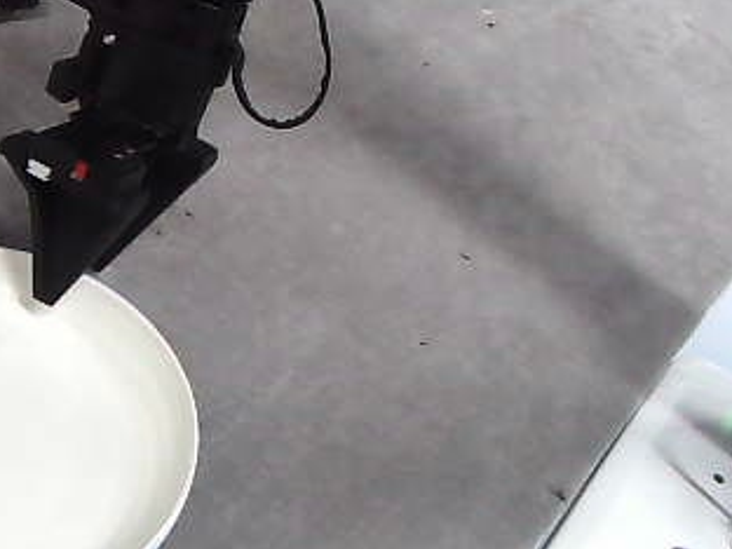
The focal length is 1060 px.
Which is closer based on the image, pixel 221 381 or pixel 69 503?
pixel 69 503

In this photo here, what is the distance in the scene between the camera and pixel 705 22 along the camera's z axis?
0.937 metres

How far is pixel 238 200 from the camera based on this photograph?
613 mm

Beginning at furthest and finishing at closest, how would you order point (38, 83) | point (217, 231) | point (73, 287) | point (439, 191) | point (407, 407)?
point (439, 191), point (38, 83), point (217, 231), point (407, 407), point (73, 287)

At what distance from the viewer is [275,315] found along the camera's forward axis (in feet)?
1.842

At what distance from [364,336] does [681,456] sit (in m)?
0.179

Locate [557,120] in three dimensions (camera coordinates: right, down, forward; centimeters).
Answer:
(13.3, -10.7, 77.2)

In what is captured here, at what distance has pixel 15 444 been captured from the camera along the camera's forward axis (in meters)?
0.457

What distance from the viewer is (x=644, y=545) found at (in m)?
0.535

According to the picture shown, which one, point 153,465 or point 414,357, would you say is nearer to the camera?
point 153,465

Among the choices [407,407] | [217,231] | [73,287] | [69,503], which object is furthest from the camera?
[217,231]

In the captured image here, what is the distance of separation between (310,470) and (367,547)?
45 millimetres

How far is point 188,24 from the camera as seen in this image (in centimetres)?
43.7

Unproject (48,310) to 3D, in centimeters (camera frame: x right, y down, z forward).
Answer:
(-15.4, 1.7, 50.4)

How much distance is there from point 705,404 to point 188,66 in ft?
1.145

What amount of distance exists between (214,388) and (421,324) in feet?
0.431

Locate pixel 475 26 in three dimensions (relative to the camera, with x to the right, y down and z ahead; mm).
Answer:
(81, -186, 824)

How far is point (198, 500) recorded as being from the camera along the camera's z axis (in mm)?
472

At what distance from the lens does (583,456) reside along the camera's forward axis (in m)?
0.565

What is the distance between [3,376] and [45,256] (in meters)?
0.059

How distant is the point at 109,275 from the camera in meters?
0.543

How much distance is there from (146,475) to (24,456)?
5.4 cm

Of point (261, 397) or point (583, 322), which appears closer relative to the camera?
point (261, 397)
